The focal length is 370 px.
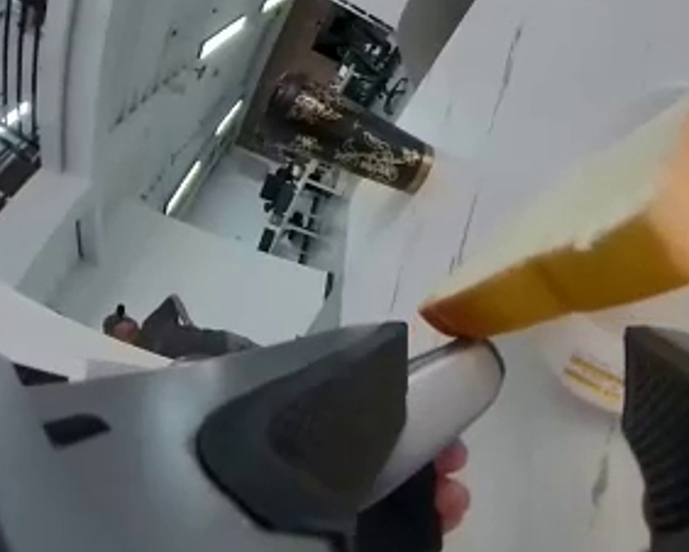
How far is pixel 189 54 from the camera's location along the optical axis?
3.902m

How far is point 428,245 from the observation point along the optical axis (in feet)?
1.155

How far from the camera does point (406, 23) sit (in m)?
0.730

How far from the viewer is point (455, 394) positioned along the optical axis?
12.0 centimetres

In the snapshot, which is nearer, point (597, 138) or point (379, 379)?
point (379, 379)

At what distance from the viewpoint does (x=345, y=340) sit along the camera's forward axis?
90 mm

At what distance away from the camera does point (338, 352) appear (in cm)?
8.4

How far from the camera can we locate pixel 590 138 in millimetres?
167

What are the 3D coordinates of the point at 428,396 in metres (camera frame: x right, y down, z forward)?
(0.024, 0.038, 0.117)

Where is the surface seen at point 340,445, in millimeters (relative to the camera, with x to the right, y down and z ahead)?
(-2, 36, 85)

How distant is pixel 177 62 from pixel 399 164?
4.450 meters

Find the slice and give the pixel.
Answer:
(602,235)

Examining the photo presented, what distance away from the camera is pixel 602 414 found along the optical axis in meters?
0.134

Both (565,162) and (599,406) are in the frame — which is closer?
(599,406)

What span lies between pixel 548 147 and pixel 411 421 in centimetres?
18.9

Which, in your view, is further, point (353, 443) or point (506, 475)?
point (506, 475)

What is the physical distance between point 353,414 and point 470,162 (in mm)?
281

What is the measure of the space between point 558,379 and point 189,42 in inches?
186.97
